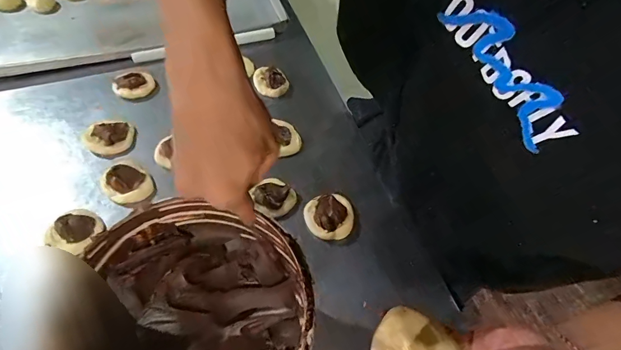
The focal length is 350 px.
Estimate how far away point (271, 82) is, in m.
0.67
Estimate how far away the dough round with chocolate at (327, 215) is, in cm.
52.4
